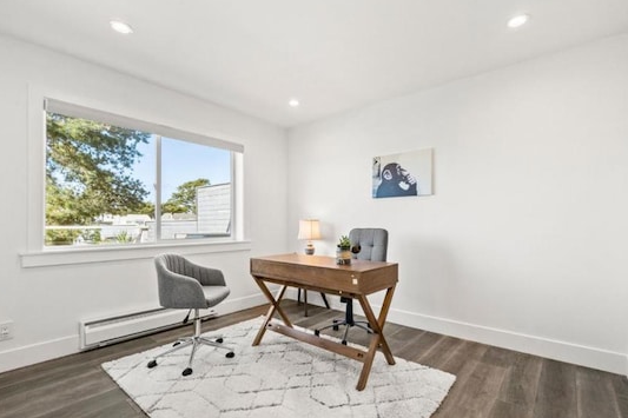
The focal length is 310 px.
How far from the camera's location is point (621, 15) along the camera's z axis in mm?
2111

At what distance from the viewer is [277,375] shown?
2274 millimetres

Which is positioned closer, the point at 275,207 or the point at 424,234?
the point at 424,234

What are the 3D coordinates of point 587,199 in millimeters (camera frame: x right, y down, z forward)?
(2183, -73, 2393)

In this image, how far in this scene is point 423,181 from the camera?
3299 mm

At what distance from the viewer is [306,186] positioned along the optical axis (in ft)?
14.7

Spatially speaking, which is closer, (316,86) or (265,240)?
(316,86)

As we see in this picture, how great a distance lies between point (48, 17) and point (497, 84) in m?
3.64

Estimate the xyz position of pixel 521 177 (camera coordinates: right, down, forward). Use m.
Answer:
(1.85, -0.28, 2.71)

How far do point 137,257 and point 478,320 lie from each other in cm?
341

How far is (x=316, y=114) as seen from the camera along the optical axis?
421 centimetres

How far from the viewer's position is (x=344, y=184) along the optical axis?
4025 millimetres

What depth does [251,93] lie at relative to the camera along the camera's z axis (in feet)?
11.7

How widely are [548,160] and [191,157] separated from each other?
12.0 ft

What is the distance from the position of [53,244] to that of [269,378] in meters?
2.23

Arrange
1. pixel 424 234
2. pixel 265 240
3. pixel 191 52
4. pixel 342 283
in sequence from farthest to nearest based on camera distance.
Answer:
pixel 265 240 > pixel 424 234 > pixel 191 52 > pixel 342 283

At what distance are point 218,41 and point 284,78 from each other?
2.52ft

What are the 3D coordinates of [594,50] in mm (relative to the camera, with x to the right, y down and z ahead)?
(2215, -1250, 2400)

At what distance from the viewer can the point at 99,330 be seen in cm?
282

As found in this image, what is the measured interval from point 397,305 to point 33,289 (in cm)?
335

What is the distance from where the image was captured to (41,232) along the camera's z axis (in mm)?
2669

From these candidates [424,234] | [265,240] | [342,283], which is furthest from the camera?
[265,240]

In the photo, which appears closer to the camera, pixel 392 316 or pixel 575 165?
pixel 575 165
